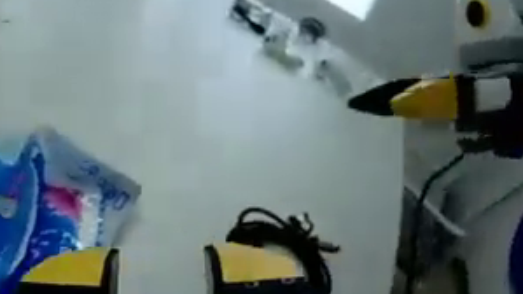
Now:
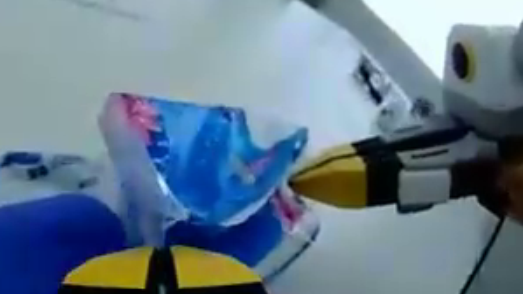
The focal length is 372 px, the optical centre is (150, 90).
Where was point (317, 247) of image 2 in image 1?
[227, 165]
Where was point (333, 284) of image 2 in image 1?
[253, 191]
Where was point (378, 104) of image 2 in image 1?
[262, 34]
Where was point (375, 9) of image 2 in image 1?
out of view
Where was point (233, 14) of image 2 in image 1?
out of view
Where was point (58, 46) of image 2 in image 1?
out of view
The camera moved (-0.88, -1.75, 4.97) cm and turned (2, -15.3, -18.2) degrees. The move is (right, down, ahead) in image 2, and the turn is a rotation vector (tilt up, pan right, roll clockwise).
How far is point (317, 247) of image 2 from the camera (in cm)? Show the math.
In image 1: (227, 165)
Lens distortion: too large to triangulate
Depth by eye ≈ 30.5 cm
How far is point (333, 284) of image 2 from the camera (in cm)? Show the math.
In image 1: (253, 191)
Lens distortion: too large to triangulate
Depth by eye ≈ 27.7 cm
